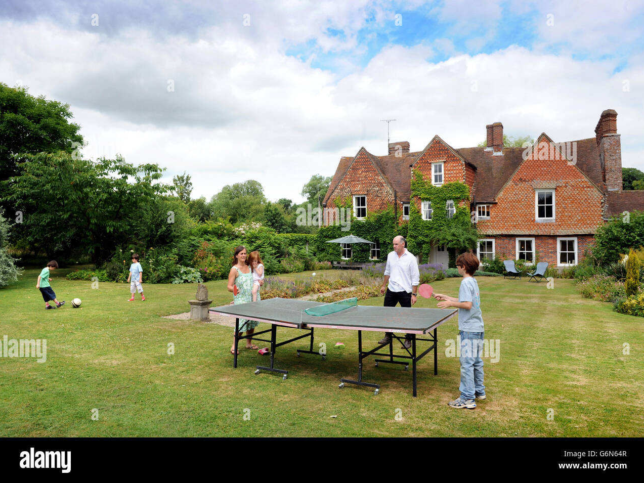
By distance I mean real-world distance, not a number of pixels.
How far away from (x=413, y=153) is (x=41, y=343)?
33.0m

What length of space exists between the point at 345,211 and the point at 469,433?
29.9 metres

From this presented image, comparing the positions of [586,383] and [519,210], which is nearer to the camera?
[586,383]

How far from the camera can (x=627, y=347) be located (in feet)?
27.1

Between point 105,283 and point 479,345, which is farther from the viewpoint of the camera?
point 105,283

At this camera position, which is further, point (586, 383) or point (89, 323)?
point (89, 323)

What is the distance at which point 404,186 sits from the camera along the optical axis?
33.1 m

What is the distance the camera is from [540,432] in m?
4.65

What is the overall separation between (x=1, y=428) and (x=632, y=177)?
275 feet

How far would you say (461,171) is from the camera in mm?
29406

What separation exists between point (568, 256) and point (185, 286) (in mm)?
24454

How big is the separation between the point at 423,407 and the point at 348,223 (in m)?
28.7

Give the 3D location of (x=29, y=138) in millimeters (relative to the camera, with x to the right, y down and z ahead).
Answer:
(-22938, -8042, 31807)

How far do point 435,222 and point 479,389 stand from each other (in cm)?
2531

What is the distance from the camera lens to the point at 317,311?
6.46 m

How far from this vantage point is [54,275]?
25318 mm

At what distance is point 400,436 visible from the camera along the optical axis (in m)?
4.53

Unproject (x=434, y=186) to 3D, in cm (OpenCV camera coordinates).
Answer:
(840, -409, 3029)

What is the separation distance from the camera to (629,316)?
38.7ft

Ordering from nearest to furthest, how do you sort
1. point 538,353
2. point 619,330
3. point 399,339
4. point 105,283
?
point 399,339
point 538,353
point 619,330
point 105,283

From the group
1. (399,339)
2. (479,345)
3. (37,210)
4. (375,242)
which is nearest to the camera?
(479,345)

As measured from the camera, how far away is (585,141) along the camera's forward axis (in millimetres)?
29767

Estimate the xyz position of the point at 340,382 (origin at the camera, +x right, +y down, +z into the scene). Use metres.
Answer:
(0.29, 2.25, 6.47)
